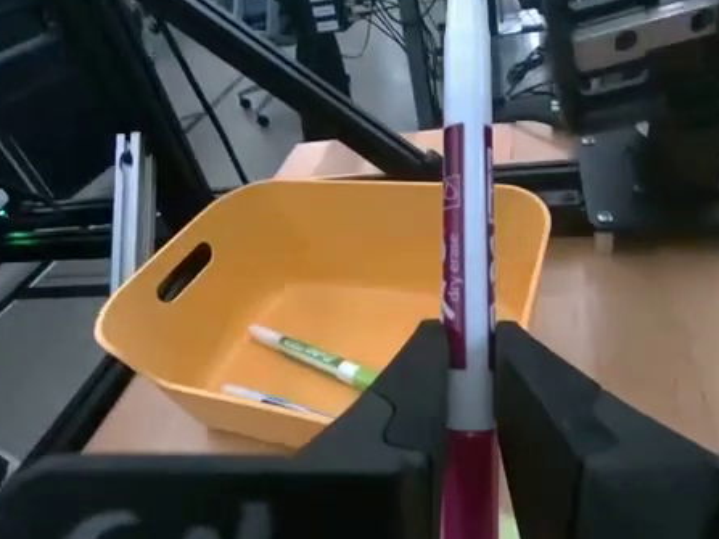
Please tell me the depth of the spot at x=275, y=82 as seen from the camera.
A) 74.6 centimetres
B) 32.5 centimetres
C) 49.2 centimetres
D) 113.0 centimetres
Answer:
B) 32.5 centimetres
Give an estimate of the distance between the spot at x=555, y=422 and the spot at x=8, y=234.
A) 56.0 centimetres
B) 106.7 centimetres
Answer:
A) 56.0 centimetres
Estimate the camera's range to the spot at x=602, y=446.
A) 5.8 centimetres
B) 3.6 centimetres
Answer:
A) 5.8 centimetres
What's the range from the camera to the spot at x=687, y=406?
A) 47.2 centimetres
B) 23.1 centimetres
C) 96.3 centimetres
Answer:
B) 23.1 centimetres
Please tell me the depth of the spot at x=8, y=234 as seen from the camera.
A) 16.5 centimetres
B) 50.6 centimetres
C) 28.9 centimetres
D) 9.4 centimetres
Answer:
B) 50.6 centimetres
